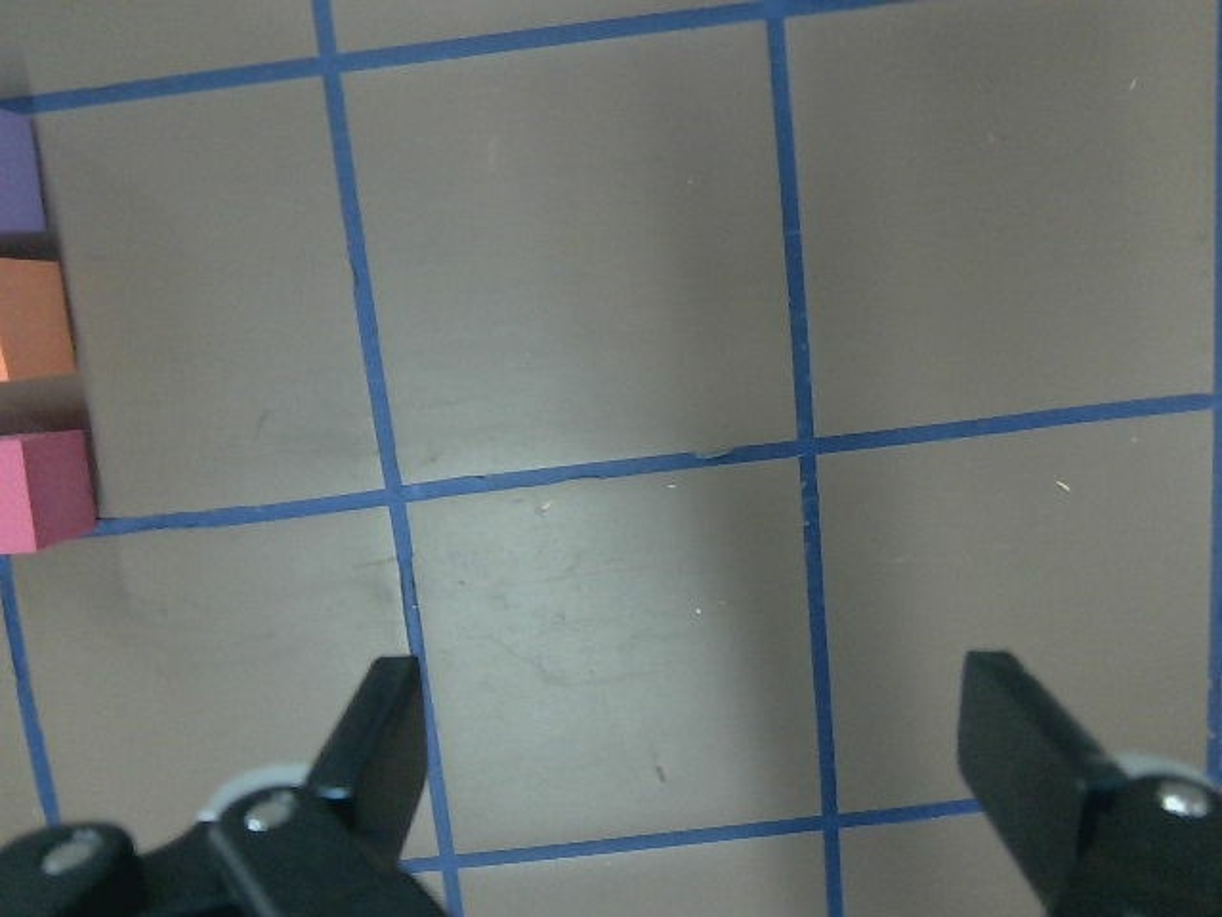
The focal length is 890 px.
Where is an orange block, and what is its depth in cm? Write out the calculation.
Pixel: (35, 339)
Edge pixels: (38, 262), (38, 377)
Size in the image = 377 − 262 = 115 px
Real size ≈ 6.3 cm
Depth = focal length × real size ÷ size in the image = 890 × 6.3 ÷ 115 = 48.8 cm
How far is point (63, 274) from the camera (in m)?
0.497
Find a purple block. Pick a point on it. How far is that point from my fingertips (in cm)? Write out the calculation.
Where the fingertips would meet: at (690, 672), depth ≈ 15.9 cm
Purple block: at (23, 214), depth ≈ 47.8 cm
Ahead = object depth − fingertip depth = 47.8 − 15.9 = 31.9 cm
Right of the fingertips ≈ -33.6 cm
Down from the fingertips ≈ -16.8 cm
Distance = √(ahead² + right² + down²) = √(31.9² + (-33.6)² + (-16.8)²) = 49.3 cm
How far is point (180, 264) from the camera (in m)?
0.497
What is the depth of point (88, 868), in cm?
9.0
